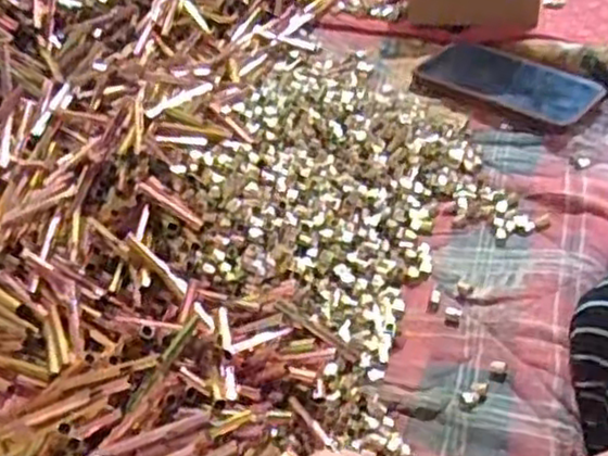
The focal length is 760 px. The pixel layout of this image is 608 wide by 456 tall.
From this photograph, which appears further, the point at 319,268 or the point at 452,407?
the point at 319,268

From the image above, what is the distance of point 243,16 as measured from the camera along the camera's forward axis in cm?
73.1

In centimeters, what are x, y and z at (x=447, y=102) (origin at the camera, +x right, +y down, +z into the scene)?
(12.0, -10.5, 62.3)

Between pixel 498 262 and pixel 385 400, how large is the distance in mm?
128

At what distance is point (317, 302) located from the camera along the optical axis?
1.564ft

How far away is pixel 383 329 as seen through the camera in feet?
1.55

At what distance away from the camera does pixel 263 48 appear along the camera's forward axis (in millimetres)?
705

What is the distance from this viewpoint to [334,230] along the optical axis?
1.678 feet

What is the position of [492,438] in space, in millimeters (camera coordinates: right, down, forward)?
(103, 114, 408)

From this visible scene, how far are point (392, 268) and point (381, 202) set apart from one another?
5.7cm

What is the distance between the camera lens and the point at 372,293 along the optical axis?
1.613 ft

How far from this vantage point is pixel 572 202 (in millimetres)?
508

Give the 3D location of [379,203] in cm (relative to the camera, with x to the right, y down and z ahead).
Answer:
(5.4, -1.7, 53.7)

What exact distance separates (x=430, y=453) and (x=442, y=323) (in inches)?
3.51

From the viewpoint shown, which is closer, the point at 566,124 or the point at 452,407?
the point at 452,407

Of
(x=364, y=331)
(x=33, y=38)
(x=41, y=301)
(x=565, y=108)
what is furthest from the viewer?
(x=33, y=38)

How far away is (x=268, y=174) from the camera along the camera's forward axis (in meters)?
0.52

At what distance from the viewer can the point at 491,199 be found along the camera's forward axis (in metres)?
0.53

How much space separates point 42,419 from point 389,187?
0.27 meters

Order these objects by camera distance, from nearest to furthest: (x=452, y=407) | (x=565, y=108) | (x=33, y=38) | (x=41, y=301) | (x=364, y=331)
(x=452, y=407) → (x=364, y=331) → (x=41, y=301) → (x=565, y=108) → (x=33, y=38)

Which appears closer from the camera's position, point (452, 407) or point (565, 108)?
point (452, 407)

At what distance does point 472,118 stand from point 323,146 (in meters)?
0.13

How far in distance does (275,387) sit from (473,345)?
12.0 centimetres
